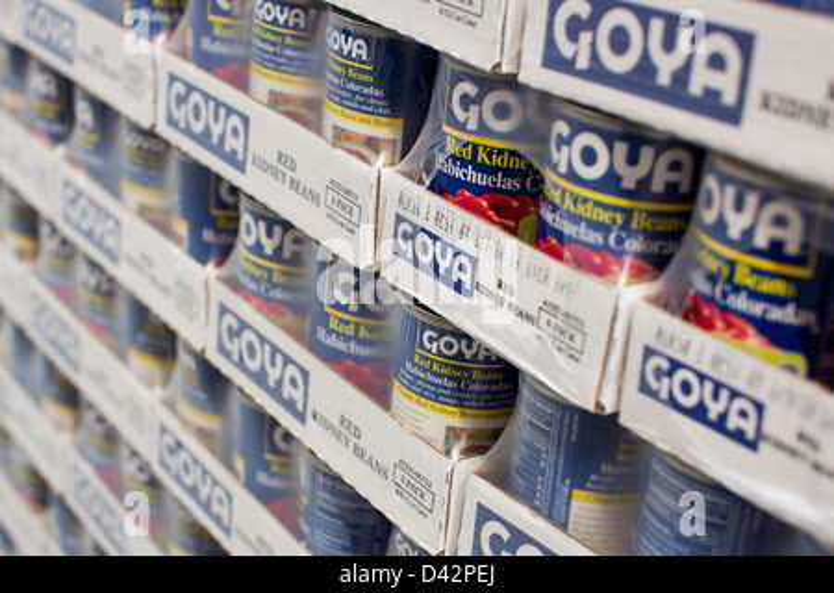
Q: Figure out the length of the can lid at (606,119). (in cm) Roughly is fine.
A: ~7cm
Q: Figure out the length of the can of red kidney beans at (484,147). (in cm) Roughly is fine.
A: ~10cm
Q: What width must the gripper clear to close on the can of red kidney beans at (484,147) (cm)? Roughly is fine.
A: ~7cm
